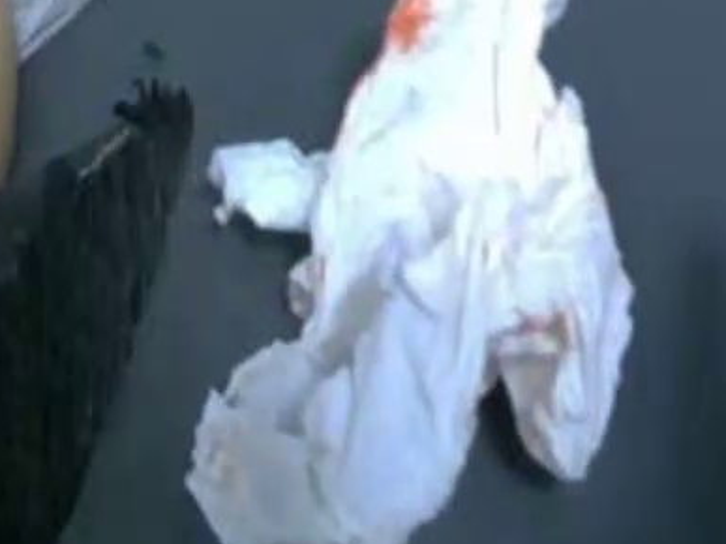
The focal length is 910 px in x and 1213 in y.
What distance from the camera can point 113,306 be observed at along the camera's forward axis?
10.8 centimetres

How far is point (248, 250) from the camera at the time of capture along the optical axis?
160 mm

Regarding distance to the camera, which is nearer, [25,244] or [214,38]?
[25,244]

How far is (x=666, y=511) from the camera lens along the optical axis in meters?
0.139

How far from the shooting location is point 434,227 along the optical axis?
129 mm

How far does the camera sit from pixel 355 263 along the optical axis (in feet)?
0.432

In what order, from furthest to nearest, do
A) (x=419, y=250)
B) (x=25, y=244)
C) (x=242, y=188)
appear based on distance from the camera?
(x=242, y=188) → (x=419, y=250) → (x=25, y=244)

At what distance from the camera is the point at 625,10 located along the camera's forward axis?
0.179 metres

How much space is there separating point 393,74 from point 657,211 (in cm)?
5.5

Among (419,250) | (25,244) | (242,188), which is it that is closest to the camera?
(25,244)

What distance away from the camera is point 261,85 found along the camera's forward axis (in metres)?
0.174

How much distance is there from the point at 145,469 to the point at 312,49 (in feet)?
0.217

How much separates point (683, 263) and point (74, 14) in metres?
0.120

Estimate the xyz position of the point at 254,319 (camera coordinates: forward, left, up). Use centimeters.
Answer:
(15.4, 1.7, -0.5)

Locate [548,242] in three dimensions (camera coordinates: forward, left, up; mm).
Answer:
(128, -26, 3)

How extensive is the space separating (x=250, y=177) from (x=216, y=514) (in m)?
0.044

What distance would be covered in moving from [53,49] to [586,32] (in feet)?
0.335

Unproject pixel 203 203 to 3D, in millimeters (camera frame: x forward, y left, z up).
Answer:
(163, 27, 9)

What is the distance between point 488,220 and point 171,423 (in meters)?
0.055

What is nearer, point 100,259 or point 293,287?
point 100,259

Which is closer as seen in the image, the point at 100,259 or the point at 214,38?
the point at 100,259

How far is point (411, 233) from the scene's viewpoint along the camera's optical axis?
130 millimetres

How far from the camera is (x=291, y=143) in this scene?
16.8cm
